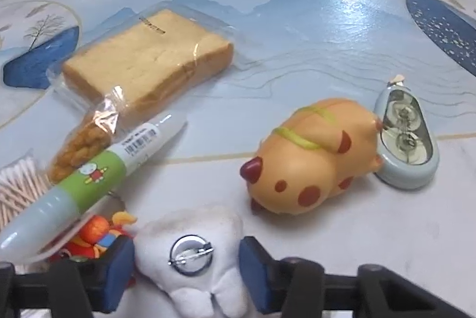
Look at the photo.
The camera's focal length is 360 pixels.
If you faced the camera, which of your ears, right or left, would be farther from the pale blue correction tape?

right

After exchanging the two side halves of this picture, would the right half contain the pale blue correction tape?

no

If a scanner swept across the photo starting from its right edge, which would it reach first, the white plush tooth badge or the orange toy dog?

the orange toy dog

